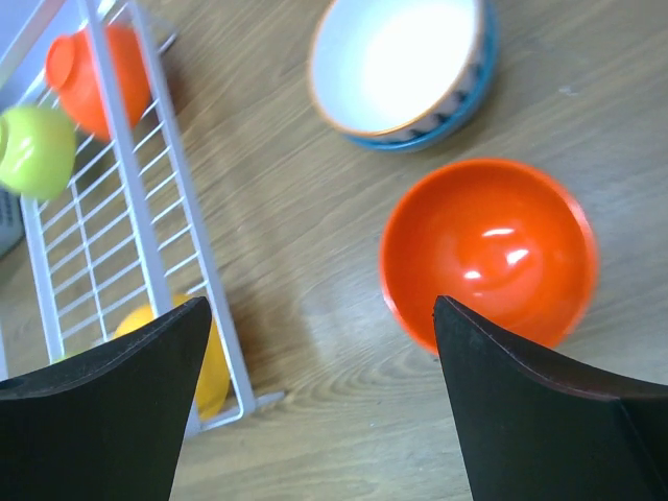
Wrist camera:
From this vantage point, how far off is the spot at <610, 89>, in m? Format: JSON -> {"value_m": 0.237}
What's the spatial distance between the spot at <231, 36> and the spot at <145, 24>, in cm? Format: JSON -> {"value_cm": 8.2}
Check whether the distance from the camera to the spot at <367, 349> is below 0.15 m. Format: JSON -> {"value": false}
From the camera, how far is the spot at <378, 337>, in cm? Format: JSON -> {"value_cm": 30.5}
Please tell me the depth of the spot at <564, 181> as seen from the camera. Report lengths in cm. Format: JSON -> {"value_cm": 24.7}
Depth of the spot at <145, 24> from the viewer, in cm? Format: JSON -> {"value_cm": 39.2}
